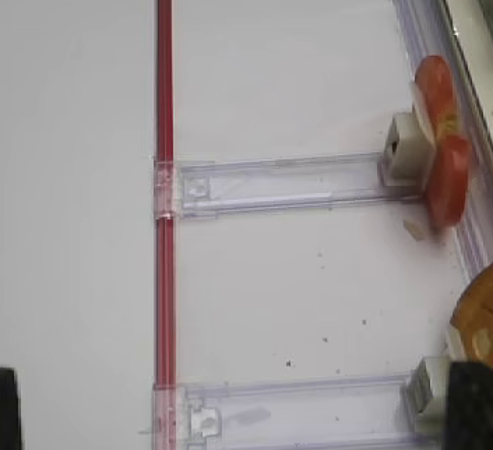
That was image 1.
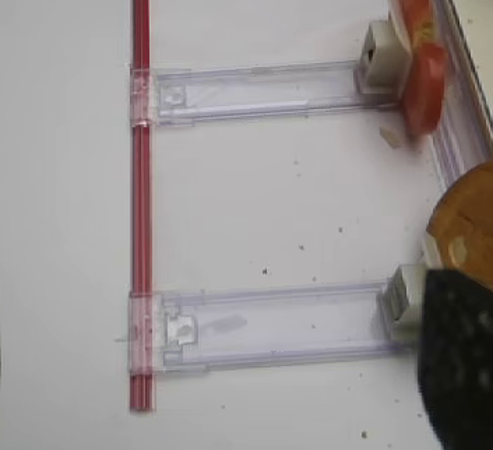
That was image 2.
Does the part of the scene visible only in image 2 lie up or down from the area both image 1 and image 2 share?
down

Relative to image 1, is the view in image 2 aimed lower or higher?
lower

